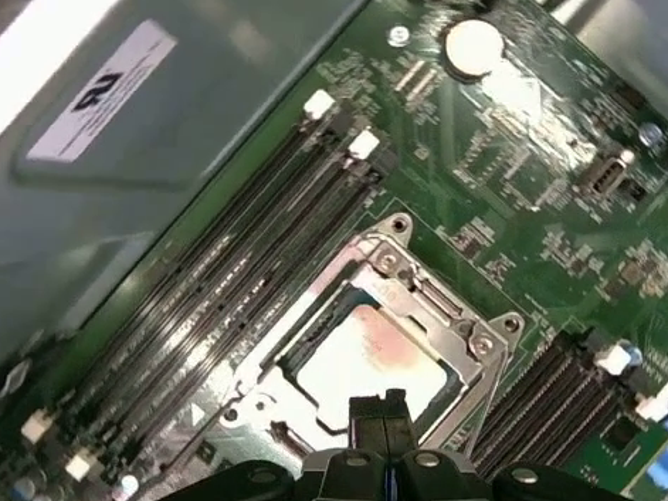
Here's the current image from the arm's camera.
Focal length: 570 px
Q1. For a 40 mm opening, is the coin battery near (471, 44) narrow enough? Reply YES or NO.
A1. YES

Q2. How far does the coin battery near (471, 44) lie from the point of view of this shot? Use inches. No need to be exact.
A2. The coin battery near (471, 44) lies at roughly 8 in from the camera.

